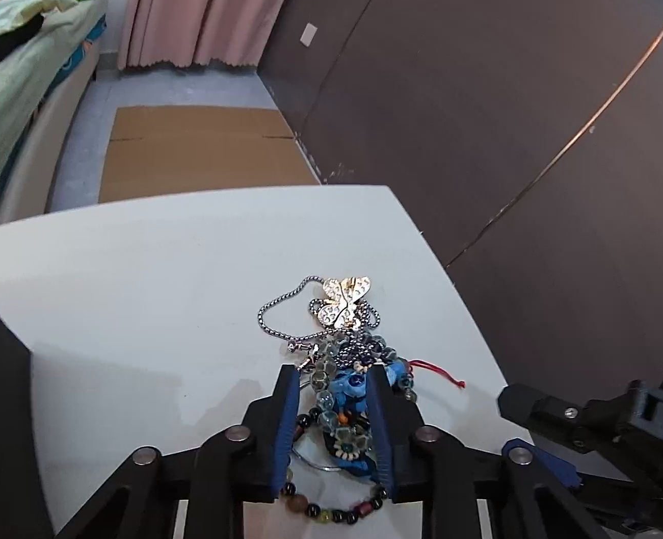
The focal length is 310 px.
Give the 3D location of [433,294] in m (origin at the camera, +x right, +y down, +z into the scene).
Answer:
(0.078, 0.019, 0.231)

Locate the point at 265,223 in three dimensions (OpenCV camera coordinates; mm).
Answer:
(-44, -31, 207)

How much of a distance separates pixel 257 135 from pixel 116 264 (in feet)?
3.361

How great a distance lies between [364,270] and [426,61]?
65.4cm

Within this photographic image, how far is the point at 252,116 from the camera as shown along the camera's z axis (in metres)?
1.105

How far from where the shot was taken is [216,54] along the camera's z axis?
1163 mm

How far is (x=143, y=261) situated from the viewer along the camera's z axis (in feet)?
0.507

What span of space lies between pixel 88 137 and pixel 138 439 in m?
1.074

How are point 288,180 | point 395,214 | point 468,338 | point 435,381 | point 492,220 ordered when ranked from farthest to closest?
point 288,180
point 492,220
point 395,214
point 468,338
point 435,381

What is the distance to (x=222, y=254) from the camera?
0.590 ft

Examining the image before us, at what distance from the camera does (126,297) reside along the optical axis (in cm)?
14.0

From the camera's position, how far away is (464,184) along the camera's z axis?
58.1 centimetres

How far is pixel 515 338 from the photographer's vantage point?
51.3 centimetres

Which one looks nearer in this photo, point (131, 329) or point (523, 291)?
point (131, 329)

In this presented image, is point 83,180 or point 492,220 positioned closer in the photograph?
point 492,220

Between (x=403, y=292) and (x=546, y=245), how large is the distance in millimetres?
401

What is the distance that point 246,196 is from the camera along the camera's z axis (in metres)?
0.214

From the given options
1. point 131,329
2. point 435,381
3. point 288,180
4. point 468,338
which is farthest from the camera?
point 288,180

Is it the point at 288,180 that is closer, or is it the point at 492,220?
the point at 492,220

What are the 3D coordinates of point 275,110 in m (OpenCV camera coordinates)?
(-0.235, -0.680, 1.201)

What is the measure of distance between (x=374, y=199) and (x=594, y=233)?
401mm

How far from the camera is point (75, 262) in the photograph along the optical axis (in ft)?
0.440

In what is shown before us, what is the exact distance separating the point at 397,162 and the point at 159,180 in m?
0.633
